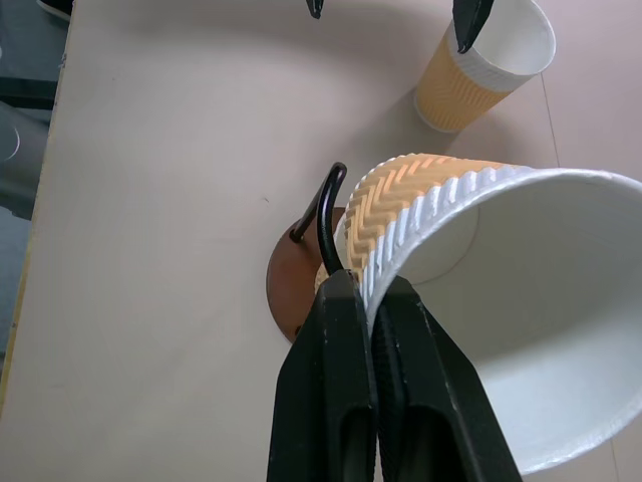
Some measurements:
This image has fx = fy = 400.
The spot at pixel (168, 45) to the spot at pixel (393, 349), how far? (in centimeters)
30 centimeters
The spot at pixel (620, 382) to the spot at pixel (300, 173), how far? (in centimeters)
23 centimeters
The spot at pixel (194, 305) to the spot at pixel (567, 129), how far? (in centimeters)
37 centimeters
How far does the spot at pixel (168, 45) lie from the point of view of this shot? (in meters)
0.29 meters
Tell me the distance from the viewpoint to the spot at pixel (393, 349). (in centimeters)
7 centimeters
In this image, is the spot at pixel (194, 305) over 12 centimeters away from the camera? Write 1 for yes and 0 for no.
1
